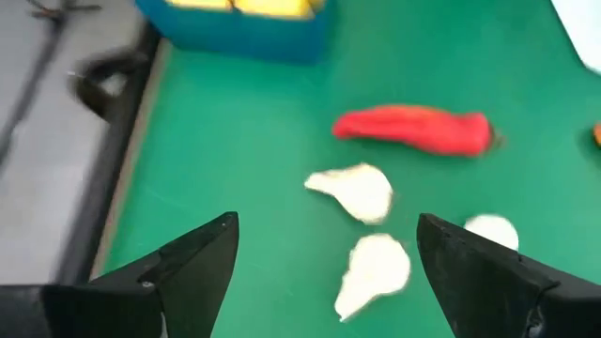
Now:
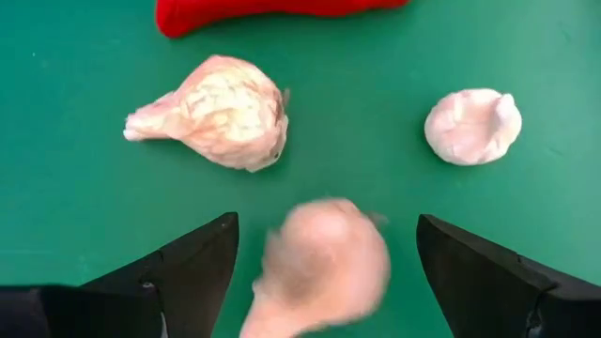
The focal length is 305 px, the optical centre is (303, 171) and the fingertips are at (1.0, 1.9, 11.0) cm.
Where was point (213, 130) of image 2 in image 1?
[357, 200]
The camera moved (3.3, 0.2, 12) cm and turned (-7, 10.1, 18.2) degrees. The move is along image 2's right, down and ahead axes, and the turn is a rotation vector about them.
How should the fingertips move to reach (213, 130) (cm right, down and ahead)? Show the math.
Match in image 1: (357, 200)
Lens distortion: small
Without the rotation = (357, 200) rotated by (7, -10.1, -18.2) degrees = (304, 153)
Disparity in x = 304 - 213 = 91 px
Pixels from centre = 304 - 303 = 1 px
Depth = (focal length * move right - pixels from centre * move ahead) / disparity = (305 * 3.3 - 1 * 12) / 91 = (1006.5 - 12) / 91 = 994.5 / 91 = 10.9 cm
Right of the camera = (x - centre x) * depth / focal length = (213 - 303) * 10.9 / 305 = -3.2 cm
Down from the camera = (y - centre y) * depth / focal length = (130 - 171) * 10.9 / 305 = -1.5 cm
Offset = (right, down, depth) - fingertips = (-3.2, -1.5, 10.9) - (1.0, 1.9, 11.0) = (-4.2, -3.4, -0.1) cm
Would the fingertips close on that exact spot? no
